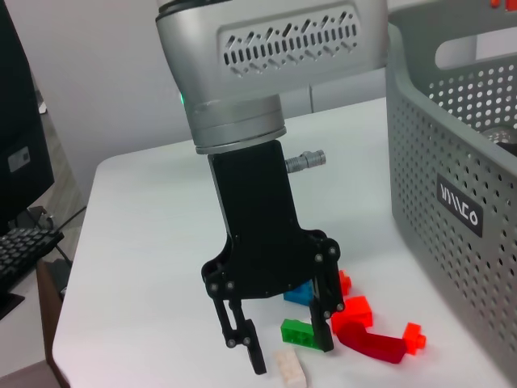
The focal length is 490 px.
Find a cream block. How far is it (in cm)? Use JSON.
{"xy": [290, 371], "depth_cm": 35.5}
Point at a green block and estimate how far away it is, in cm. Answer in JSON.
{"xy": [300, 331], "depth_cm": 36.5}
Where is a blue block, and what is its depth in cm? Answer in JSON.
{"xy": [303, 295], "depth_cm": 40.8}
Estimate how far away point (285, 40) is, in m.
0.243
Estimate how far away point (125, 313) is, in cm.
43.7
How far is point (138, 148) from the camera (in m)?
0.777
